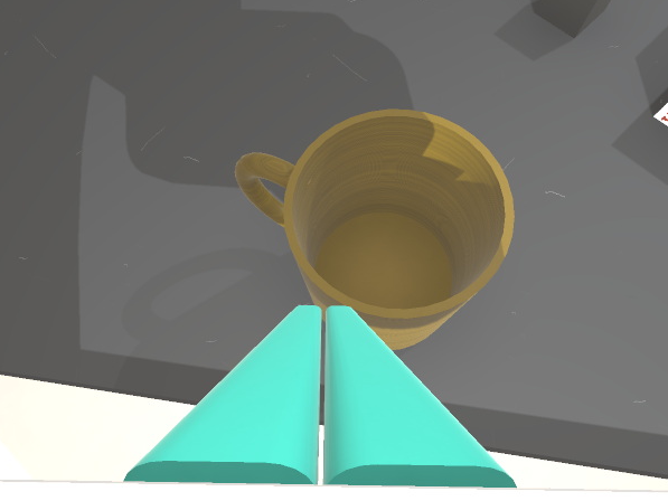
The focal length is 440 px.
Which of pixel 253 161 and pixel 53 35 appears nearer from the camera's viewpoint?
pixel 253 161

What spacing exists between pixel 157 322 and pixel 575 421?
0.701 ft

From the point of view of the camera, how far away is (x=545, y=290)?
0.753ft

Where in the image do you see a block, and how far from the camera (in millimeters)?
(574, 6), 266 millimeters

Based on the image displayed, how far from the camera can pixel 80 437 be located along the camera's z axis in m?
0.884

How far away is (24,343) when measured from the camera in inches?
9.17

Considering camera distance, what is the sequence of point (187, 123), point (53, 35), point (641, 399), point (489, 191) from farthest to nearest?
point (53, 35), point (187, 123), point (641, 399), point (489, 191)

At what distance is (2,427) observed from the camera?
0.897 metres

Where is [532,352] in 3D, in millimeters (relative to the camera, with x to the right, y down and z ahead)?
(98, 51, 220)

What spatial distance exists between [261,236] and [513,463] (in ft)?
2.658

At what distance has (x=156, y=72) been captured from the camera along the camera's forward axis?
288 mm

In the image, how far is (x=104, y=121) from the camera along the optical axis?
0.911 ft

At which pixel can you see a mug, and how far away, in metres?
[389,218], 0.242 metres

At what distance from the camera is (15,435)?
2.922 ft

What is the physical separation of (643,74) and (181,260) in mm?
294

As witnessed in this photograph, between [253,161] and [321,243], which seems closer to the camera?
[253,161]

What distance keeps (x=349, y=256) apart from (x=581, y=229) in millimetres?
125

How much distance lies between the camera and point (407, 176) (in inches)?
7.96

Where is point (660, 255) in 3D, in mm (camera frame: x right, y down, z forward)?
(170, 3, 233)
